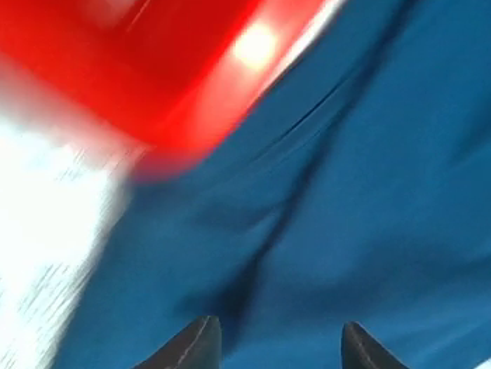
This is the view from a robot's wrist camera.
How far must the arm move sideways so the gripper is aligned with the navy cloth at <458, 181>? -> 8.1 cm to the right.
How far is the navy cloth at <458, 181> from where the picture was taken? -> 24.9 cm.
